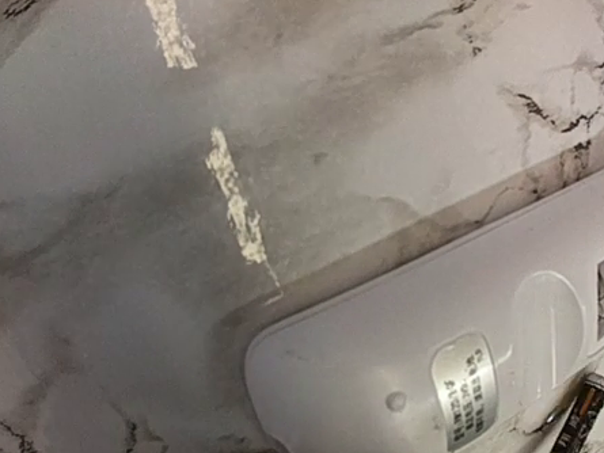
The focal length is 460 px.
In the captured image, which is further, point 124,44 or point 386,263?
point 386,263

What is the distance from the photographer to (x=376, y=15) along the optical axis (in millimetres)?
79

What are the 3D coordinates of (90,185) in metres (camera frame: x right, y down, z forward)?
(-0.035, -0.007, 0.070)

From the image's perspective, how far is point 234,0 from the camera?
0.233 feet

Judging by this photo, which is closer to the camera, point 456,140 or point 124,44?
point 124,44

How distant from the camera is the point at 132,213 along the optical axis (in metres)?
0.073

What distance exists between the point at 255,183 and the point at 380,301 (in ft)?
0.098

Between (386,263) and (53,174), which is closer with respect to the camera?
(53,174)

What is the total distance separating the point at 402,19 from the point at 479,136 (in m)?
0.029

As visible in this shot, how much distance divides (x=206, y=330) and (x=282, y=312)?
0.015 m

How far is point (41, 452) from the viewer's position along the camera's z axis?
0.075 meters

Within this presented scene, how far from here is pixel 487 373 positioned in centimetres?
7.5

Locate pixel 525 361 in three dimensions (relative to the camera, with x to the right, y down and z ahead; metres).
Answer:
(0.043, 0.026, 0.078)

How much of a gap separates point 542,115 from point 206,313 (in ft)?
0.278

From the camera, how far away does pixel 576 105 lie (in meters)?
0.097

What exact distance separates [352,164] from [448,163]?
0.84 inches

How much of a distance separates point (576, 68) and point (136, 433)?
5.10 inches

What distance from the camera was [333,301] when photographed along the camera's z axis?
0.271 feet

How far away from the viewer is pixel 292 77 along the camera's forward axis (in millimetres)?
77

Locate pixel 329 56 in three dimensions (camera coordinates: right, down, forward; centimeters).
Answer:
(0.4, -3.0, 7.8)

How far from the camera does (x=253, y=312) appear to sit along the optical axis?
83 millimetres
